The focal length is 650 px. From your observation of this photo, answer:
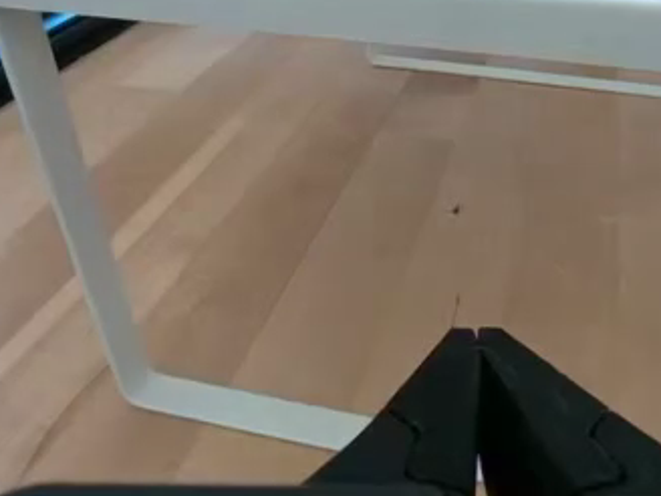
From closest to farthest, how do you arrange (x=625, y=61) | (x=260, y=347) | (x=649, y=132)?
(x=625, y=61), (x=260, y=347), (x=649, y=132)

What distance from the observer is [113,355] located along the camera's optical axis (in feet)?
0.764

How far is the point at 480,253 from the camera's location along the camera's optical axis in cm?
30.0

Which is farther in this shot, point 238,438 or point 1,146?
point 1,146

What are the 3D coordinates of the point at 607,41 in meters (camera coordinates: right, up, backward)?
(0.051, 0.038, -0.113)

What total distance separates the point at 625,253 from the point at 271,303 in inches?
6.47

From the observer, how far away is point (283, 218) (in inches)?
13.12

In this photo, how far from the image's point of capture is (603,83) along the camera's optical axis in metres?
0.422

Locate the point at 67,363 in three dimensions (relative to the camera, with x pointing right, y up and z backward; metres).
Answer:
(-0.101, -0.045, -0.267)

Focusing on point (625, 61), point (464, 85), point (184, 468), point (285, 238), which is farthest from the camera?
point (464, 85)

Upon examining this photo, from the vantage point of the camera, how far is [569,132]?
1.243 ft

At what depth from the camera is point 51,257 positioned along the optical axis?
12.65 inches

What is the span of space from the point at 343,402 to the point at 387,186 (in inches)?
5.56

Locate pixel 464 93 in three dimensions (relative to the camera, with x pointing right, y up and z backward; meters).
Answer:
(0.090, 0.103, -0.425)

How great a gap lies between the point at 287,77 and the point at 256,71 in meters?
0.026

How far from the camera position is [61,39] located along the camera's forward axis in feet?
1.668

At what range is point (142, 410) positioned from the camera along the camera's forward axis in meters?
0.246

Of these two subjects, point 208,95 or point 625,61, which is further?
point 208,95

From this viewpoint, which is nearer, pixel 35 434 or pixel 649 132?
pixel 35 434

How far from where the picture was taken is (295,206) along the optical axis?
0.340 m

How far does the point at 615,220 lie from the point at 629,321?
0.070 m

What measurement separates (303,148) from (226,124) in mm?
58

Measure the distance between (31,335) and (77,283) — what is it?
3.3cm
